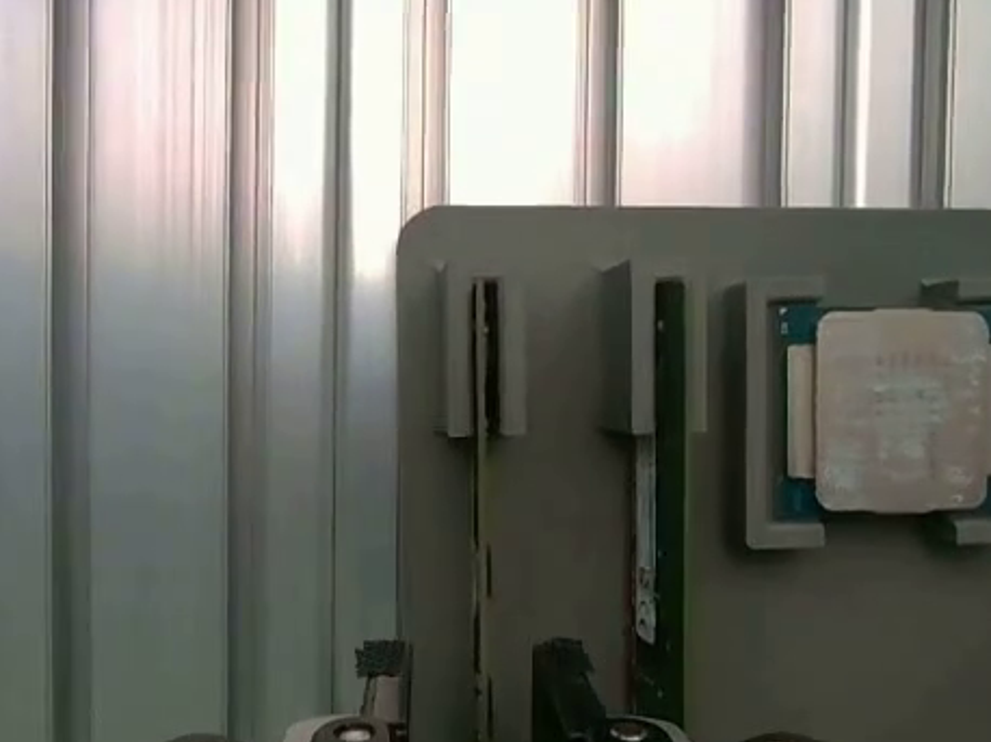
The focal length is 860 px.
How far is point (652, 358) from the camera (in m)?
0.169
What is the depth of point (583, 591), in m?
0.190
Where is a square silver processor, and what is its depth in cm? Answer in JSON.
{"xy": [905, 381], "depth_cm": 17.9}
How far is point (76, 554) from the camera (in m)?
0.194
